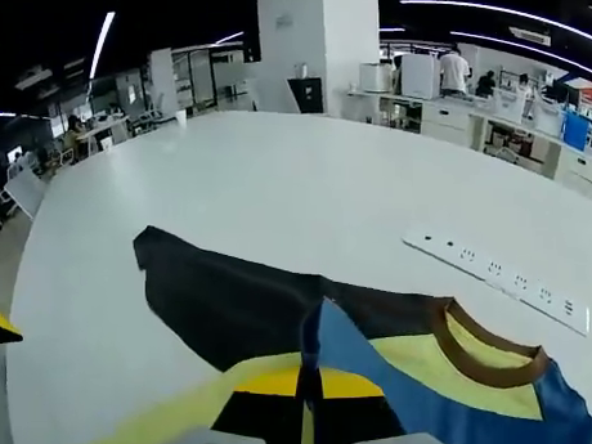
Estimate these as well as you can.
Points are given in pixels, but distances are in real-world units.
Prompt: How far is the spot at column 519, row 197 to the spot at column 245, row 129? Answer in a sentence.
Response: Measured point to point, the spot at column 519, row 197 and the spot at column 245, row 129 are 0.932 metres apart.

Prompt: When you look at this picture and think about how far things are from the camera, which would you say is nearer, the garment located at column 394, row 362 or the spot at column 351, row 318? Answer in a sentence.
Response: For the garment located at column 394, row 362 versus the spot at column 351, row 318, closer to the camera is the garment located at column 394, row 362.

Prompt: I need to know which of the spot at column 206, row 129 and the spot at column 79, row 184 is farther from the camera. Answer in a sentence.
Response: For the spot at column 206, row 129 versus the spot at column 79, row 184, the deeper object is the spot at column 206, row 129.

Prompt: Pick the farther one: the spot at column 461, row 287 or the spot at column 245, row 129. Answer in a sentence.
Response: Between the spot at column 461, row 287 and the spot at column 245, row 129, the object deeper in the scene is the spot at column 245, row 129.

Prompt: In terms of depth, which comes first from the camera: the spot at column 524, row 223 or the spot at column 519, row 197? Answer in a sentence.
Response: Comparing the spot at column 524, row 223 and the spot at column 519, row 197, the smaller distance from the camera belongs to the spot at column 524, row 223.

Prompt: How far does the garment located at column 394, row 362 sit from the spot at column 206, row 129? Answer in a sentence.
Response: The distance from the spot at column 206, row 129 to the garment located at column 394, row 362 is 1.173 metres.

